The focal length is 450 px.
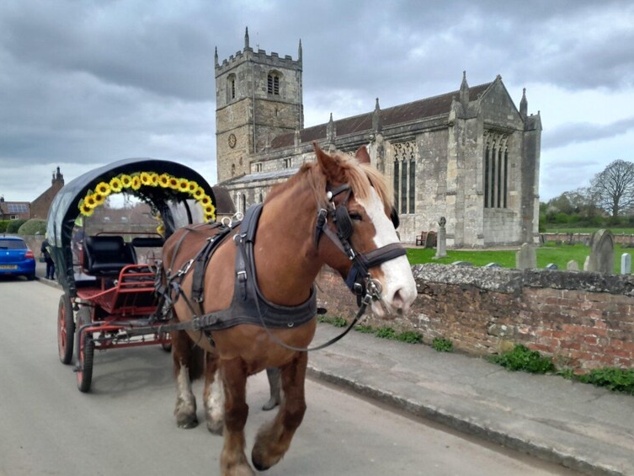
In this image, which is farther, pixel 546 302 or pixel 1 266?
pixel 1 266

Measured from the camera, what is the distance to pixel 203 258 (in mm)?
3433

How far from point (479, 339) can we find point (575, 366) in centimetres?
116

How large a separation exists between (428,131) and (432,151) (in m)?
1.33

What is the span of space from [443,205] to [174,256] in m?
27.2

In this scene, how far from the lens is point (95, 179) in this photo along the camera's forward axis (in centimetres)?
506

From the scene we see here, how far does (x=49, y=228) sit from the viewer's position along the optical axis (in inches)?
231

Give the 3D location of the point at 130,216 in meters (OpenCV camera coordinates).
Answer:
(-2.58, -0.29, 6.28)

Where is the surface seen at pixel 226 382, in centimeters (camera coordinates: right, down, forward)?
(-58, 92, 290)

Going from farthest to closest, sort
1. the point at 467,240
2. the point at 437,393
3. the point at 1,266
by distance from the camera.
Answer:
the point at 467,240, the point at 1,266, the point at 437,393

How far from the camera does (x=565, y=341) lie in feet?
16.6

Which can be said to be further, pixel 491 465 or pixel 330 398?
pixel 330 398

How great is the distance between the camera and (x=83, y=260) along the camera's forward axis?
603 cm

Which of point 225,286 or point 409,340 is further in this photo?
point 409,340

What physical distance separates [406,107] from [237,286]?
3572 cm

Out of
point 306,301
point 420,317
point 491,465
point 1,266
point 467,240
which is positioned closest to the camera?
point 306,301

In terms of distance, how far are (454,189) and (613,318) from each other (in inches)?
991

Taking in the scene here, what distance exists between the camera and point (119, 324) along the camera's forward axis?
4.82 meters

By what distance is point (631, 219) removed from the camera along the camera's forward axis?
41.5m

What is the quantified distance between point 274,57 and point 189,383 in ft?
179

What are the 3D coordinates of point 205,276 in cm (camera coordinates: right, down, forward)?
(-82, 28, 333)

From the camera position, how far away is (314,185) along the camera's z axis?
8.32 ft

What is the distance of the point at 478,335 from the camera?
588 centimetres
